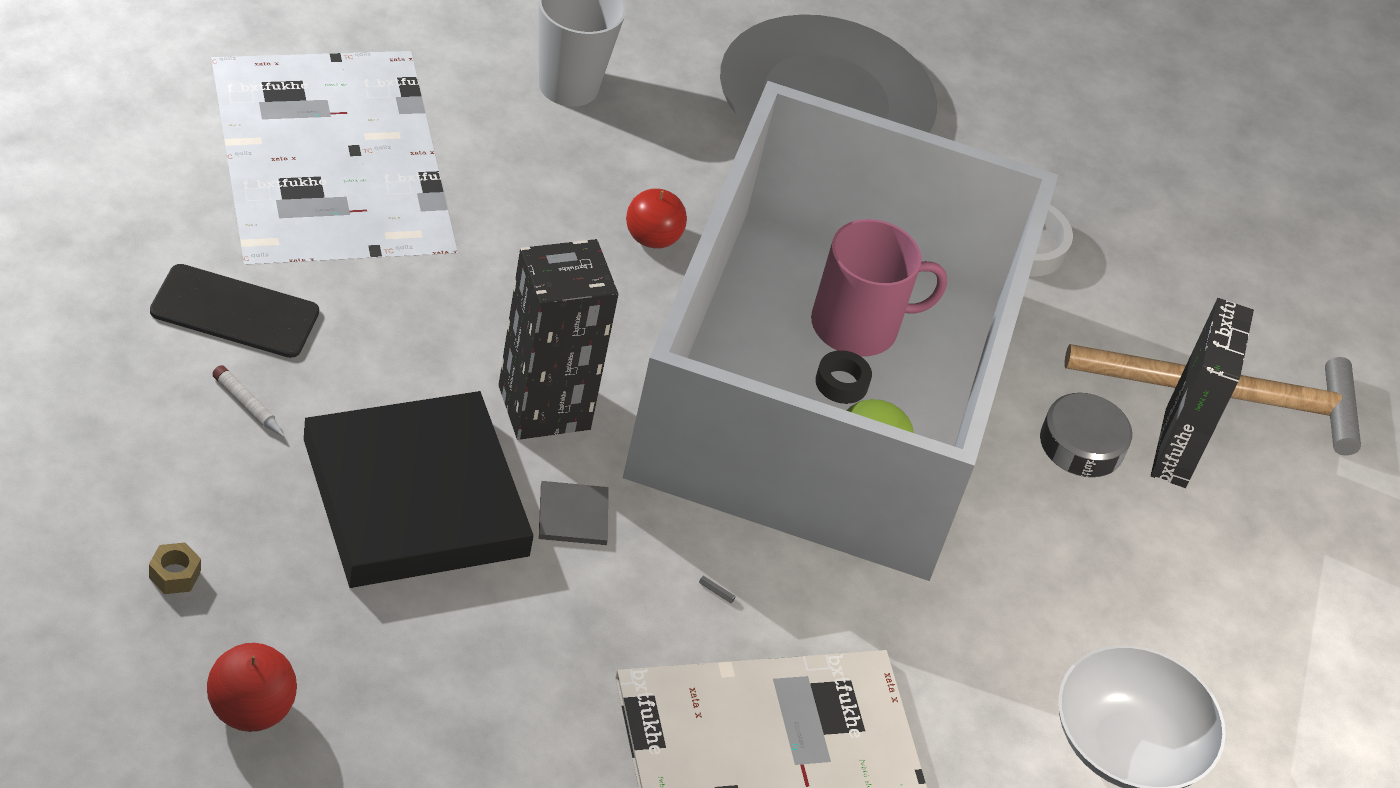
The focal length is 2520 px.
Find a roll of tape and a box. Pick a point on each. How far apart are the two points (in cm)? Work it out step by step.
Roll of tape: at (839, 387), depth ~ 243.1 cm
Box: at (557, 338), depth ~ 225.4 cm
Gap across the image ~ 26.6 cm
Depth gap = 243.1 - 225.4 = 17.7 cm
Straight-line distance = sqrt(gap across the image**2 + depth gap**2) = sqrt(26.6**2 + 17.7**2) = 32.0 cm
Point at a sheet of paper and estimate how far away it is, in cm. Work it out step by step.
Pixel: (330, 157)
Edges: (228, 160), (433, 149)
Span in the image = sqrt((433 - 228)**2 + (160 - 149)**2) = 205 px
True span ~ 20.9 cm
Distance = focal length * true span / span in the image = 2520 * 20.9 / 205 = 256.9 cm
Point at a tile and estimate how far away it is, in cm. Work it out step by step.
Pixel: (573, 513)
Edges: (540, 509), (607, 516)
Span in the image = sqrt((607 - 540)**2 + (516 - 509)**2) = 67 px
True span ~ 6.1 cm
Distance = focal length * true span / span in the image = 2520 * 6.1 / 67 = 229.4 cm
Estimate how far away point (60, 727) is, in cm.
207.1
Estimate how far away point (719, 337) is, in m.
2.48
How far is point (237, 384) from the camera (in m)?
2.32
